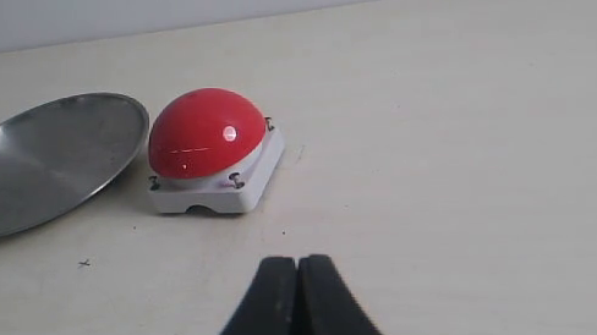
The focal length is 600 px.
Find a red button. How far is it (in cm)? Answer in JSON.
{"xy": [212, 126], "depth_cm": 43.8}
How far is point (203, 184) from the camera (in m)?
0.437
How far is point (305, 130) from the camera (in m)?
0.517
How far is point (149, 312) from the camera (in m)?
0.389
